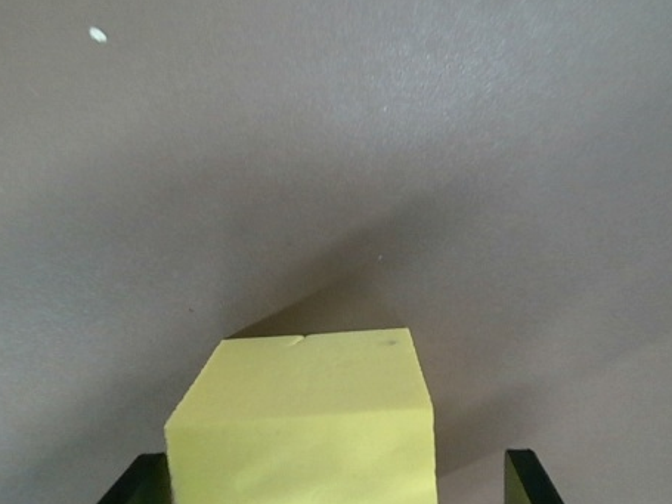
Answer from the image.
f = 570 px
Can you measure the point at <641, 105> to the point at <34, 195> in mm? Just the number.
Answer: 191
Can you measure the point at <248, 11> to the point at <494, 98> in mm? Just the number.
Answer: 78
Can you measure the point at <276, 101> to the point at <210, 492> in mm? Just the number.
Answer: 110
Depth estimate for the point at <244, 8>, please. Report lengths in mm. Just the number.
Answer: 171
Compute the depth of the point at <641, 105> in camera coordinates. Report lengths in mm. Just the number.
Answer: 172
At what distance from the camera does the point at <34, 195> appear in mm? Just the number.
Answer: 183
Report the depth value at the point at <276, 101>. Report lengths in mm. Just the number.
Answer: 176
